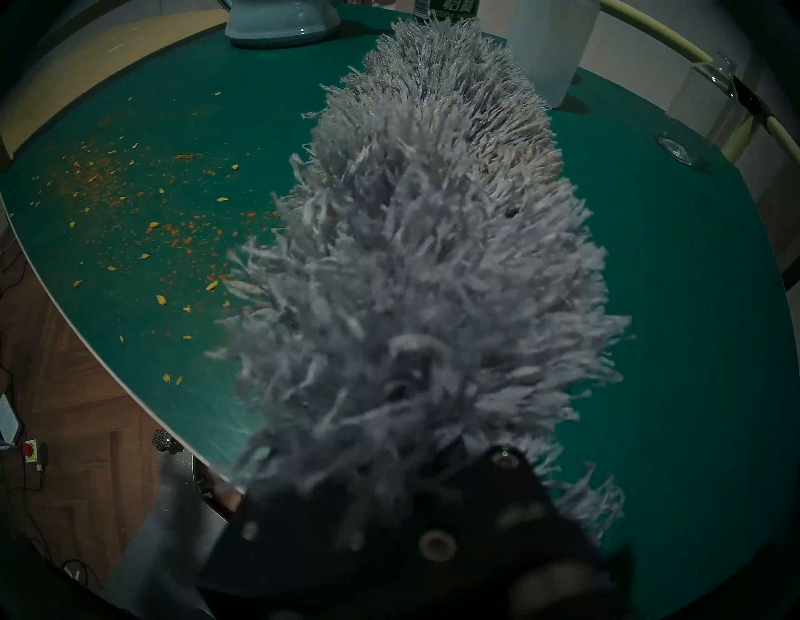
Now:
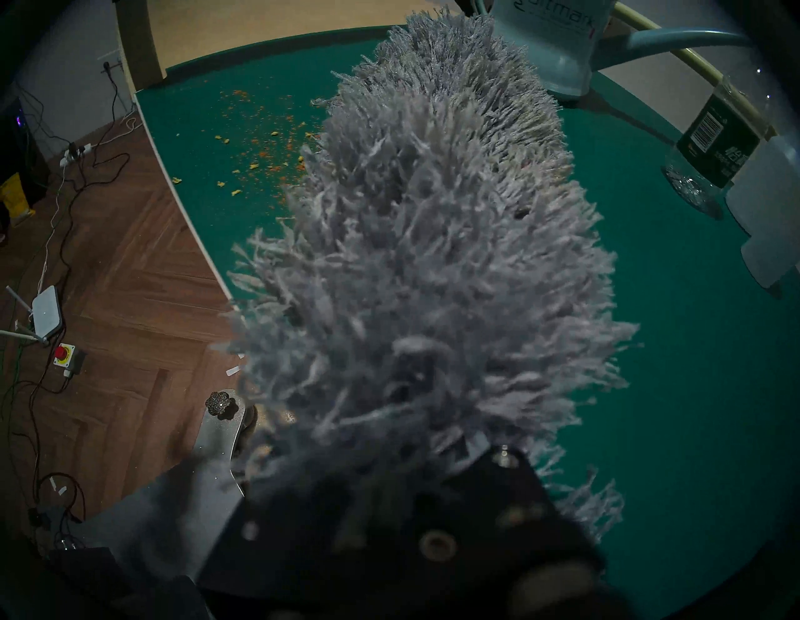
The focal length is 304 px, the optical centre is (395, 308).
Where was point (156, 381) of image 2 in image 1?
[111, 444]
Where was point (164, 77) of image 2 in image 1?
[9, 160]
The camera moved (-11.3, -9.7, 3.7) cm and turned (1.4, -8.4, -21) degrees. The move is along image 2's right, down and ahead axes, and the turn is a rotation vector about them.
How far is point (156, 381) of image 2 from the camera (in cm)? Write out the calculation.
In image 1: (111, 444)
Lens distortion: too large to triangulate
Estimated depth ≈ 78.9 cm
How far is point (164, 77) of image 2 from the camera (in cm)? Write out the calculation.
In image 1: (9, 160)
Lens distortion: too large to triangulate
Estimated depth ≈ 21.0 cm
